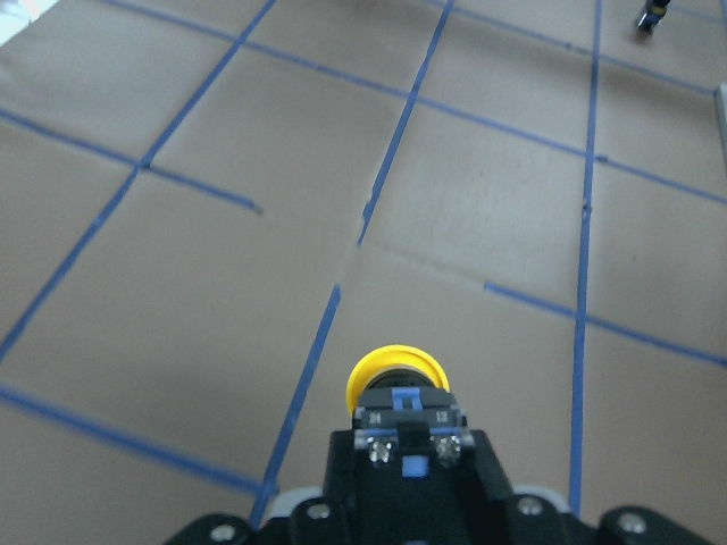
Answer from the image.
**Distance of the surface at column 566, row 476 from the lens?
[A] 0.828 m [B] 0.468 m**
[B]

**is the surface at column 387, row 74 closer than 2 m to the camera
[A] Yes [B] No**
[A]

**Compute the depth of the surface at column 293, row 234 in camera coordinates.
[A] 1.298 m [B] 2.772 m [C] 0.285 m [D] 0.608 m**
[D]

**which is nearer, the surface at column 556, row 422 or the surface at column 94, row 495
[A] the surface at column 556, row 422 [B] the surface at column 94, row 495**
[B]

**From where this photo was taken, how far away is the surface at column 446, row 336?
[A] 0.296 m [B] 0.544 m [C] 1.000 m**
[B]

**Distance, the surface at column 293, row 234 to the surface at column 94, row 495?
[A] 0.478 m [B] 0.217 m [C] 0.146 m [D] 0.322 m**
[D]

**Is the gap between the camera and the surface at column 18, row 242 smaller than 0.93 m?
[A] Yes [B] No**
[A]

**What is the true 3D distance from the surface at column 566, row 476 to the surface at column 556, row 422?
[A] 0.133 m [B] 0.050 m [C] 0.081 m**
[B]

